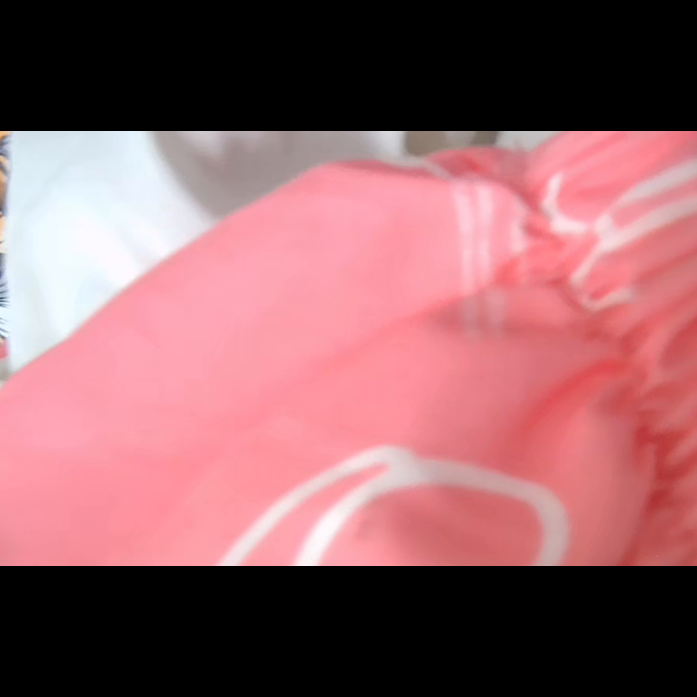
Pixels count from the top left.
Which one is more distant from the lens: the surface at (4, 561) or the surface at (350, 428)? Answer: surface at (4, 561)
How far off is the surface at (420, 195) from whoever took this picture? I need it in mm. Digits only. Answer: 80
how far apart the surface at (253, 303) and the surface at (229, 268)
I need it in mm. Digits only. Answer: 8
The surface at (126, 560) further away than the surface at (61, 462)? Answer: No.
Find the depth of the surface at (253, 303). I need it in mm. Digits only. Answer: 91
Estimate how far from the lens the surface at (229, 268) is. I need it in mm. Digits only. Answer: 95
